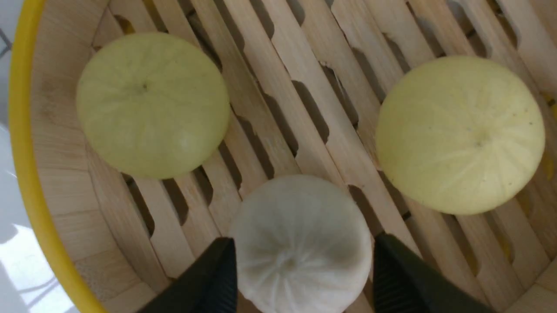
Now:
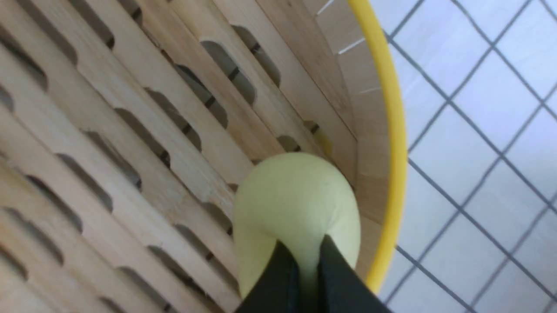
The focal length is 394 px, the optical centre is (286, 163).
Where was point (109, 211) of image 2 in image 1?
[324, 142]
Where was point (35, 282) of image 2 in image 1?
[247, 189]
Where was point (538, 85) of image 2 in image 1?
out of view
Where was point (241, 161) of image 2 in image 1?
hidden
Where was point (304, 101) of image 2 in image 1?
[544, 68]
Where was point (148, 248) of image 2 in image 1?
[347, 186]
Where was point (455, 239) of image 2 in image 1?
out of view
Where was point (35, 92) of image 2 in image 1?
[290, 24]
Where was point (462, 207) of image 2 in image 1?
out of view
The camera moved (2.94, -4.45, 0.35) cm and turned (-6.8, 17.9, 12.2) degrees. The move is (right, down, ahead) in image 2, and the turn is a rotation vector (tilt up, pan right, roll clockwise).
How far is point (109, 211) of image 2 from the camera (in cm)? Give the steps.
In image 1: (324, 142)
Lens distortion: small
With the camera's turn undone = (324, 142) rotated by (6.8, -17.9, -12.2) degrees = (189, 99)
Disparity in y = 99 - 211 = -112 px
Pixels from centre = 99 - 163 = -64 px
Depth = (focal length * move down - pixels from centre * move ahead) / disparity = (394 * (-4.45) - (-64) * 0.35) / (-112) = (-1753.3 - (-22.4)) / (-112) = -1730.9 / (-112) = 15.5 cm
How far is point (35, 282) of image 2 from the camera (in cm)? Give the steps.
In image 1: (247, 189)
Lens distortion: small
With the camera's turn undone = (247, 189) rotated by (6.8, -17.9, -12.2) degrees = (117, 165)
Disparity in y = 165 - 282 = -117 px
Pixels from centre = 165 - 163 = 2 px
Depth = (focal length * move down - pixels from centre * move ahead) / disparity = (394 * (-4.45) - 2 * 0.35) / (-117) = (-1753.3 - 0.7) / (-117) = -1754 / (-117) = 15.0 cm
